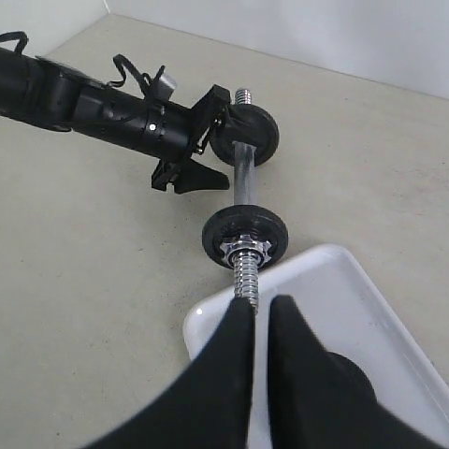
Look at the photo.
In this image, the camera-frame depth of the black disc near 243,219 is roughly 18.0in.
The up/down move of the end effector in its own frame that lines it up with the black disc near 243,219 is 4.0in down.
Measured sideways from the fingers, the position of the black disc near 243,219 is 0.6in left.
